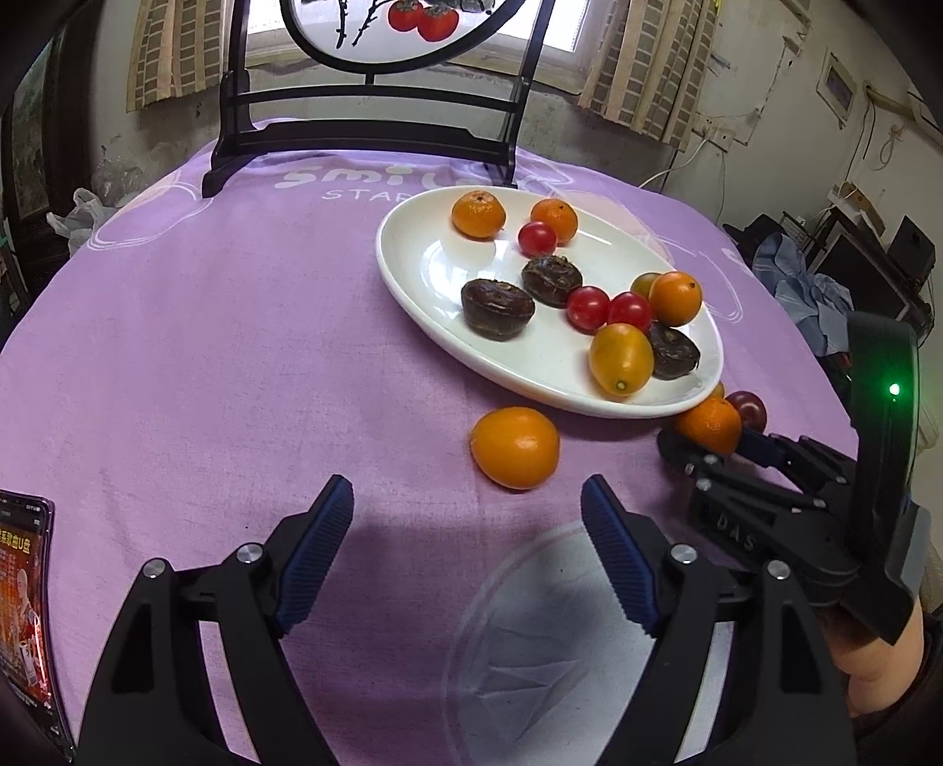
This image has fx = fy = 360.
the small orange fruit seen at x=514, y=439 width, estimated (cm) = 4
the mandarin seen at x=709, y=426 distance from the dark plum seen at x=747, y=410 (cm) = 5
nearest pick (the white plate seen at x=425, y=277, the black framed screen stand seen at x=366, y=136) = white plate
